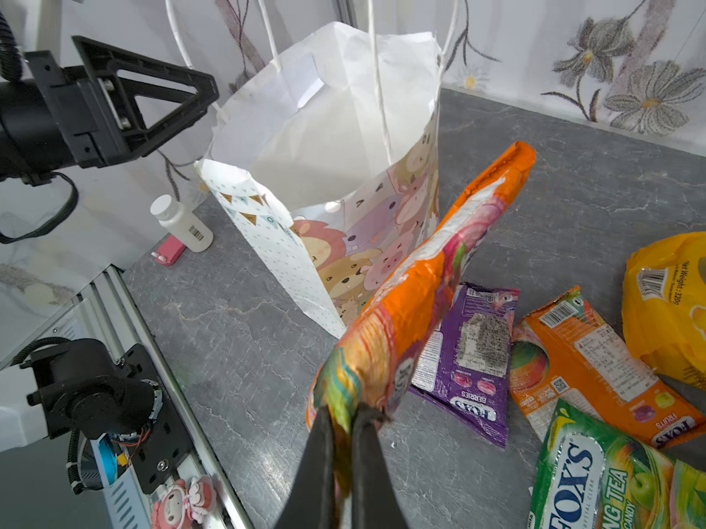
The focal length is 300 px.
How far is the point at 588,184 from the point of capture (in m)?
0.440

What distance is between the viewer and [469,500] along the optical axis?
307 millimetres

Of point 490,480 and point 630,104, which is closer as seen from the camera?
point 490,480

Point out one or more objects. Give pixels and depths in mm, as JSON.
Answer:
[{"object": "pink case", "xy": [168, 250], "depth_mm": 561}, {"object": "white bottle", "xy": [182, 223], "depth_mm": 496}]

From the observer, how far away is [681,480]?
0.838ft

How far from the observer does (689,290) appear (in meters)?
0.299

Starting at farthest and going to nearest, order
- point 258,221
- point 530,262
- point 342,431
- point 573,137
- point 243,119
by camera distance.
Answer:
point 573,137 > point 530,262 > point 243,119 > point 258,221 > point 342,431

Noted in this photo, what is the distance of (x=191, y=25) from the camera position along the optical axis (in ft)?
1.651

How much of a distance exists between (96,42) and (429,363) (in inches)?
14.71

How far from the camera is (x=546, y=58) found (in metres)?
0.503

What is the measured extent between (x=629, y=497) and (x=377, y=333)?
31.0cm

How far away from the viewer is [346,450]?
0.271 feet

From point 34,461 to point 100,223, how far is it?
1.180ft

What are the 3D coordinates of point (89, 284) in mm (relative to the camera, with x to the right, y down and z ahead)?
(-526, 38, 579)

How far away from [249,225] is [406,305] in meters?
0.197

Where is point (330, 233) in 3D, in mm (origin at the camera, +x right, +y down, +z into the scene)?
(-14, -19, 191)

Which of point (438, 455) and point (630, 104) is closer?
point (438, 455)

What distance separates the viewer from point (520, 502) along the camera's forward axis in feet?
0.981
